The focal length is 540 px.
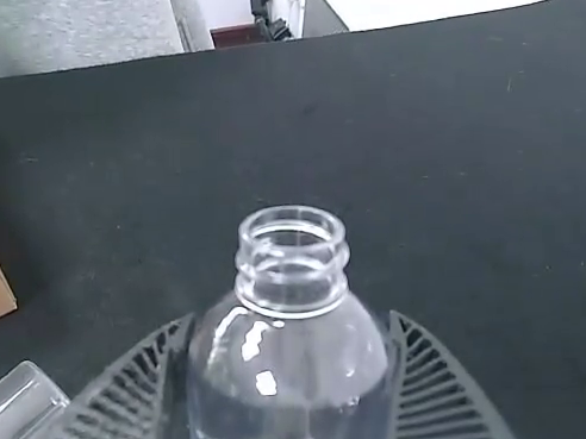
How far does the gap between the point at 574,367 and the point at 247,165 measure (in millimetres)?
204

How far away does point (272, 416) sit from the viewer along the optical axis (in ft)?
0.33

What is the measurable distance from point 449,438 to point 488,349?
181mm

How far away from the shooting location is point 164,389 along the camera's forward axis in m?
0.10

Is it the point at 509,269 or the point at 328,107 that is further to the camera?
the point at 328,107

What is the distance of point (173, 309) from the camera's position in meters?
0.27

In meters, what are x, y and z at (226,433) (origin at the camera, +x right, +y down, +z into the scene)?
(-0.013, 0.042, 0.105)

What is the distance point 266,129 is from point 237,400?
0.27 m

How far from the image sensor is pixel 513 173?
331 millimetres

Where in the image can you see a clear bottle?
[287, 387]

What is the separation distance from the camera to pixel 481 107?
1.225ft

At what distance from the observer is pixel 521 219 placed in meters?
0.31

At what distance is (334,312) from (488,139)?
0.921ft

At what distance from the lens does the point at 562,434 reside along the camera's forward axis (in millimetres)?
228

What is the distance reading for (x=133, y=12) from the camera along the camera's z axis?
1.352 ft

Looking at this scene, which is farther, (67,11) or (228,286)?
(67,11)

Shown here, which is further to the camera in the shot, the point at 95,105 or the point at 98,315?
the point at 95,105

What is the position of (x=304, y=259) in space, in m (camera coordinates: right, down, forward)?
(0.002, 0.008, 0.102)
